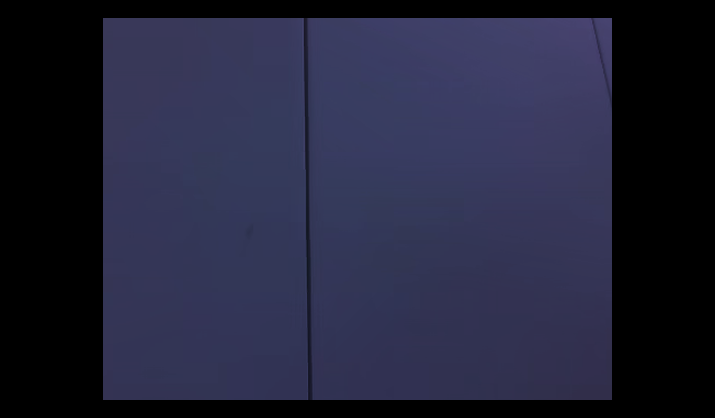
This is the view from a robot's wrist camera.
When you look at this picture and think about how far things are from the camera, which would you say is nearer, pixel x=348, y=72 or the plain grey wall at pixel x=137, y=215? The plain grey wall at pixel x=137, y=215
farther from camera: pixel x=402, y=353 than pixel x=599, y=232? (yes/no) No
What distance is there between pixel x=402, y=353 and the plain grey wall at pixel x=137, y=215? 0.244 meters
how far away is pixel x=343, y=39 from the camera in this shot 0.628 meters
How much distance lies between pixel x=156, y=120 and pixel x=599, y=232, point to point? 0.427 meters
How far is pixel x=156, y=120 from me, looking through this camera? 0.544 meters
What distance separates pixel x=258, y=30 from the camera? 0.600 meters
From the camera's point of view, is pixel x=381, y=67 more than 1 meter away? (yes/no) No
